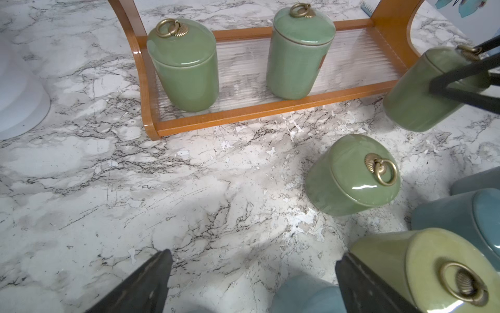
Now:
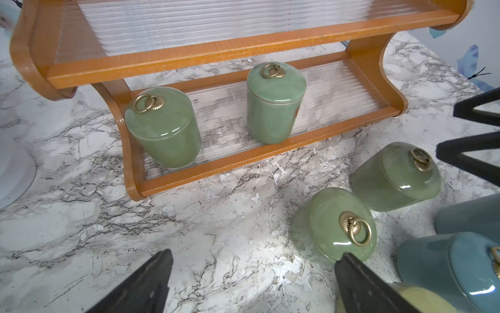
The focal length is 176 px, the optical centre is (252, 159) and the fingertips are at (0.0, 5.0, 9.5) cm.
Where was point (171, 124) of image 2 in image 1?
[193, 55]
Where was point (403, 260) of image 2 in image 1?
[416, 222]
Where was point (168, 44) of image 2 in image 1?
out of view
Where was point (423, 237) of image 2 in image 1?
[440, 199]
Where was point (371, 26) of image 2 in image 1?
out of view
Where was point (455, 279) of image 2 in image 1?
[479, 232]
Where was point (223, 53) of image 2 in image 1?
out of view
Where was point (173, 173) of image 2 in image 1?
[189, 117]
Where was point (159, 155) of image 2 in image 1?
[176, 93]
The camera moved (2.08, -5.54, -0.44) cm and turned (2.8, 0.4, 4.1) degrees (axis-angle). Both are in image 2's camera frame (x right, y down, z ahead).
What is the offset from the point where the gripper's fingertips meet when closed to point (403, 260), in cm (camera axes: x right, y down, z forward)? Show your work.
Match in image 1: (416, 222)
Lens distortion: small
Corrected for the turn = (416, 222) rotated by (-2.8, -0.4, -4.1) degrees = (421, 219)
Disparity in y = 219 - 260 = -41 px
Pixels from centre = 219 - 159 = 60 px
Depth = (focal length * move down - pixels from centre * move ahead) / disparity = (176 * (-5.54) - 60 * (-0.44)) / (-41) = (-975.04 - (-26.4)) / (-41) = -948.64 / (-41) = 23.1 cm
Right of the camera ≈ 19.9 cm
Down from the camera ≈ 12.5 cm
Offset = (right, down, depth) - fingertips = (19.9, 12.5, 23.1) - (0.0, 5.0, 9.5) = (19.9, 7.5, 13.6) cm
Between the fingers? no
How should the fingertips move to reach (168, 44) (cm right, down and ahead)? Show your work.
Match in image 1: out of view, so can't triangulate
Estimated depth ≈ 16.6 cm
Right of the camera ≈ -8.0 cm
Down from the camera ≈ -10.2 cm
Offset = (right, down, depth) - fingertips = (-8.0, -10.2, 16.6) - (0.0, 5.0, 9.5) = (-8.0, -15.2, 7.1) cm
Between the fingers? no
